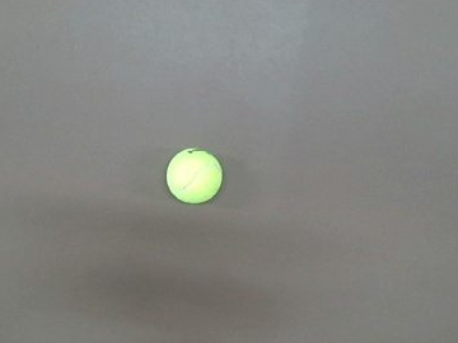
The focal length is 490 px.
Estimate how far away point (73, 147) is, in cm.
61.6
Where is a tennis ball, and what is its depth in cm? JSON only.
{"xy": [194, 170], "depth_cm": 57.6}
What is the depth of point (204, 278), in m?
0.643
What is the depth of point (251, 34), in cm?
58.4
